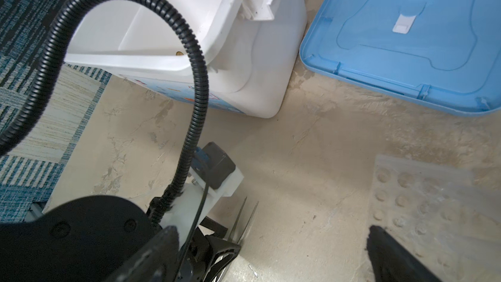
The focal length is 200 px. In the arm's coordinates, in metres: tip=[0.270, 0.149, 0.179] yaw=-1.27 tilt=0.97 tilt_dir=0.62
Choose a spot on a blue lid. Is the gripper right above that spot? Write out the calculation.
Blue lid: pixel (474, 3)
Going straight down, the gripper lands at: (332, 231)
Gap right in the image ≈ 0.198 m
Gap up in the image ≈ 0.227 m
Image right, in the arm's axes = (cos(yaw), sin(yaw)) = (cos(-1.27), sin(-1.27)) = (0.296, -0.955)
Image up, in the arm's axes = (-sin(yaw), cos(yaw)) = (0.955, 0.296)
Move = gap right × image right + gap up × image up = 0.198 × (0.296, -0.955) + 0.227 × (0.955, 0.296) = (0.275, -0.122) m
Target = tip + move = (0.270, 0.149) + (0.275, -0.122) = (0.545, 0.027) m
Distance to move = √(0.275² + (-0.122)²) = 0.301 m
Lined up (within 0.02 m)? 0.301 ≥ 0.02, so no
